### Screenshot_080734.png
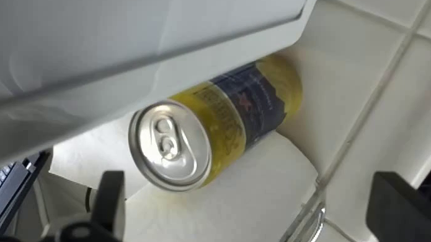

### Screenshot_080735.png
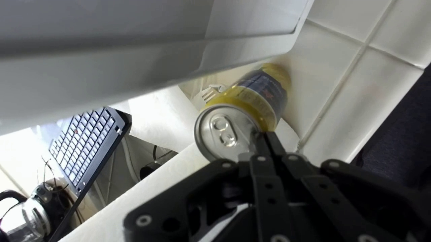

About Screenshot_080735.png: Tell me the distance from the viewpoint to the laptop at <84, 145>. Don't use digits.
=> Fifty-four centimetres
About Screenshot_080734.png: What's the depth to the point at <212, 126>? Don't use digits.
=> Twenty-three centimetres
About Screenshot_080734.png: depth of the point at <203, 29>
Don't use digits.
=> Nineteen centimetres
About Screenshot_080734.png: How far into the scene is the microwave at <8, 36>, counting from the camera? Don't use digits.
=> Ten centimetres
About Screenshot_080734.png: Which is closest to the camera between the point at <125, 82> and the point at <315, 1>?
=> The point at <125, 82>
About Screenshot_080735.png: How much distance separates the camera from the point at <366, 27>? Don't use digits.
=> Twenty-three centimetres
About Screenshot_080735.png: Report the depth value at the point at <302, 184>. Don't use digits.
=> Ten centimetres
